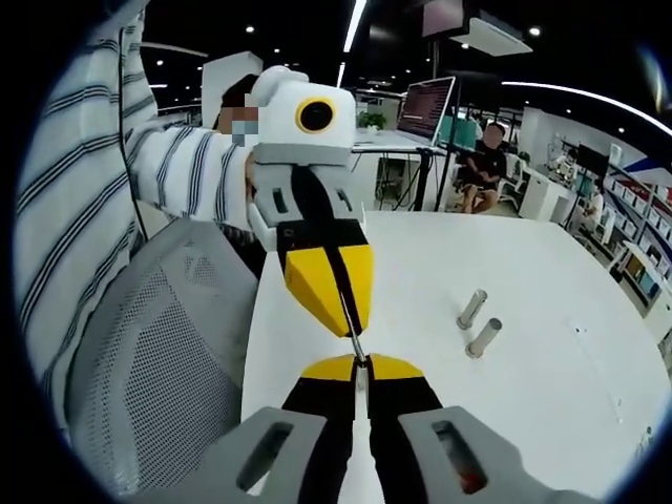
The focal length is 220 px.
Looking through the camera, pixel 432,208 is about 205.9 cm away.
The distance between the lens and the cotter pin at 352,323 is 10.5 cm.
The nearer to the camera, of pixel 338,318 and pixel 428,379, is pixel 338,318.
